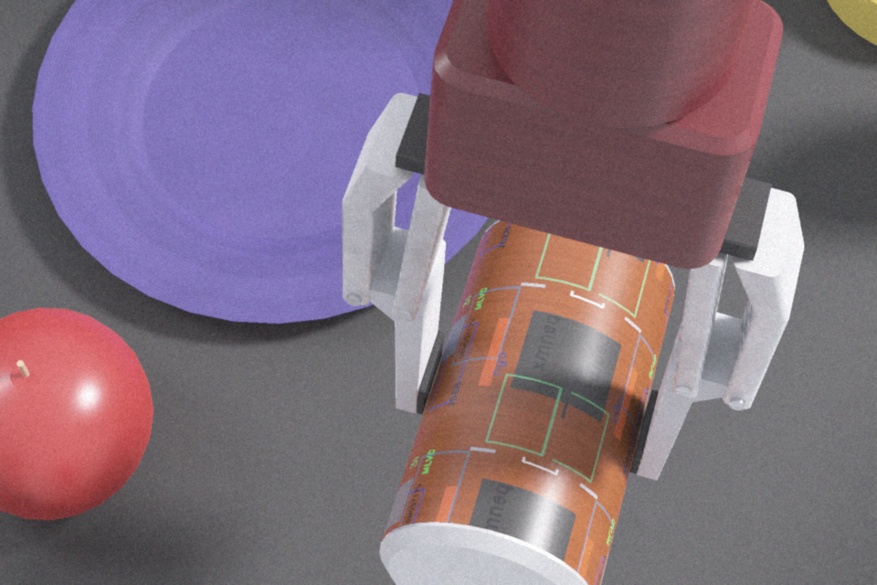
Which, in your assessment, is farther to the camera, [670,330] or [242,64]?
[242,64]

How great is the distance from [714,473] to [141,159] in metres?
0.289

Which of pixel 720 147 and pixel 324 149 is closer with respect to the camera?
pixel 720 147

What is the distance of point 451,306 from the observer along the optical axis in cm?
77.6

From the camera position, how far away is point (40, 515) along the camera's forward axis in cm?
69.7

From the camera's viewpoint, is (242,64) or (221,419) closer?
(221,419)

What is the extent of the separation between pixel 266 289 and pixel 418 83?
0.419 feet

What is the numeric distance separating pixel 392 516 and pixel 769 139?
1.168 feet

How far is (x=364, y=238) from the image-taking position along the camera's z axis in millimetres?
477

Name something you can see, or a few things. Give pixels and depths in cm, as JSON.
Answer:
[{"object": "can", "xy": [531, 416], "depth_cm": 52.3}]

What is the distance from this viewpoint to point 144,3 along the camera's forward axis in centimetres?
83.2

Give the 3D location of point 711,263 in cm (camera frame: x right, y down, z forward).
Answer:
(6.7, -0.7, 44.1)

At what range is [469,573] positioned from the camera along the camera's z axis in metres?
0.520

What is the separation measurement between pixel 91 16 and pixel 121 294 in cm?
13.8

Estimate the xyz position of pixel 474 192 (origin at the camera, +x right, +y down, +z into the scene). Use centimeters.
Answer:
(0.9, -2.4, 42.7)

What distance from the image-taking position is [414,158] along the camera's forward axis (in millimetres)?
446

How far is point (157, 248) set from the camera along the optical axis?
2.542 ft

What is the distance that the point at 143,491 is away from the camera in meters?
0.739
